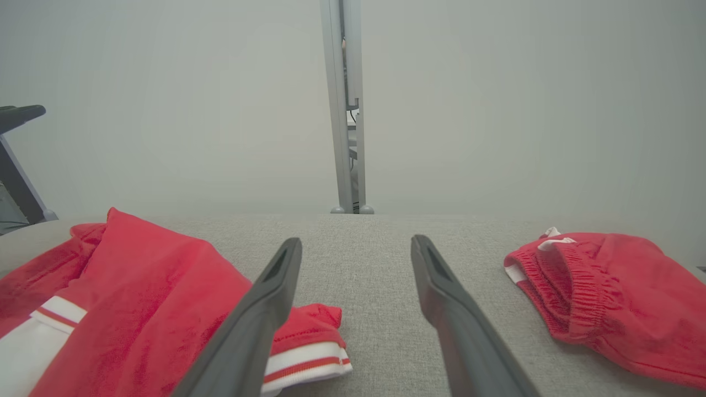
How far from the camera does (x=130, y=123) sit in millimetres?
654

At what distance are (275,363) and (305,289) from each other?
122 millimetres

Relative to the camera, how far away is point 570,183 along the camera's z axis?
0.59 m

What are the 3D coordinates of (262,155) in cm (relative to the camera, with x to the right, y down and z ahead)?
(-22.0, -9.9, 65.6)

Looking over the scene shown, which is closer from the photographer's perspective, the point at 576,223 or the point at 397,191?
the point at 576,223

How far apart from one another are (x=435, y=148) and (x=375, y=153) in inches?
5.30

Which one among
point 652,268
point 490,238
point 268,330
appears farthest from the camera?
point 490,238

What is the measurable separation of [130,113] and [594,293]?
0.89 m

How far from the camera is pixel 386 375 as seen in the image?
0.594ft

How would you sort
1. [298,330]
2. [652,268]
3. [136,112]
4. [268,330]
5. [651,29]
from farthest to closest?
[136,112] > [651,29] > [652,268] > [298,330] > [268,330]

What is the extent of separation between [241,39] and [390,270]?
558 mm

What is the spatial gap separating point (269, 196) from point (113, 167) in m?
0.44

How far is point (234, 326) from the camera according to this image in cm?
6.7

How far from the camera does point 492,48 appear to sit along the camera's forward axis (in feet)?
1.67

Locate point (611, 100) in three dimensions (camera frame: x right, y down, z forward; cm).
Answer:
(50.5, -18.8, 51.1)

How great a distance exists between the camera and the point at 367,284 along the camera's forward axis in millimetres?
259

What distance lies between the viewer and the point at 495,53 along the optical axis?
0.51 m

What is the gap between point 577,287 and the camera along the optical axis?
0.19 metres

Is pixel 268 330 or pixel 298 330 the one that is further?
pixel 298 330

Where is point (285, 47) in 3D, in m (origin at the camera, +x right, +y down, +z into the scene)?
(-0.140, -0.308, 0.554)

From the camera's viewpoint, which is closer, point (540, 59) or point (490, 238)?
point (490, 238)

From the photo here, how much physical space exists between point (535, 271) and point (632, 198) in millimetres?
578

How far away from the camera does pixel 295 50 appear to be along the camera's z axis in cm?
55.5
